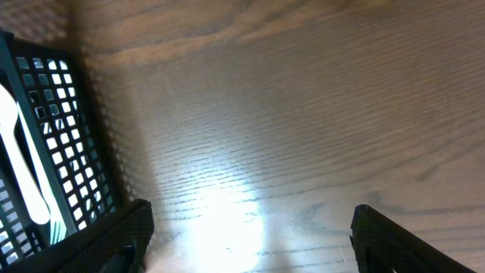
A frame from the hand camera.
In this wrist-cam shot, should you move up or down to point straight at the black basket seen at x=37, y=72?
Up

Determine if the white utensil handle seen at x=35, y=203 is positioned left of the end effector. (Y/N)
Y

For the hand to aim right at the fork seen at x=56, y=225, up or down according to its camera?
Down

Give the along-axis distance from the fingertip plane to the fork seen at x=56, y=225.
0.138 meters

